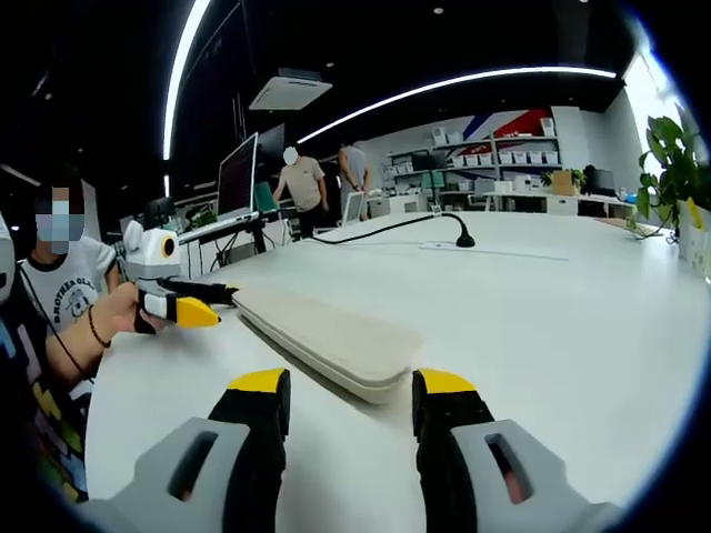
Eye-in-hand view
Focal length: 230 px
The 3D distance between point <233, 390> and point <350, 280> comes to 268mm.
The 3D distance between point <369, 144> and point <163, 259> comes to 6019mm.
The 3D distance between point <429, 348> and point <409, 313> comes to 59mm.
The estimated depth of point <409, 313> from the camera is 223mm.
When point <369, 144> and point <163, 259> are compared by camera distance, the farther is point <369, 144>.
